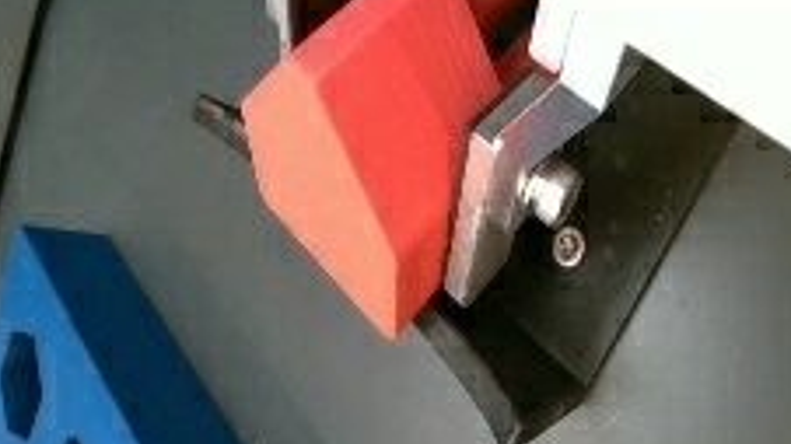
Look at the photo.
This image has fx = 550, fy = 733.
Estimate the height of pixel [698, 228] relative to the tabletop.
~0.0cm

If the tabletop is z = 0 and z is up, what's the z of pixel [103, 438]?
~5.0cm

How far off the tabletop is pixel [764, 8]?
~11.5cm

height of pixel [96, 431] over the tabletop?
~5.0cm

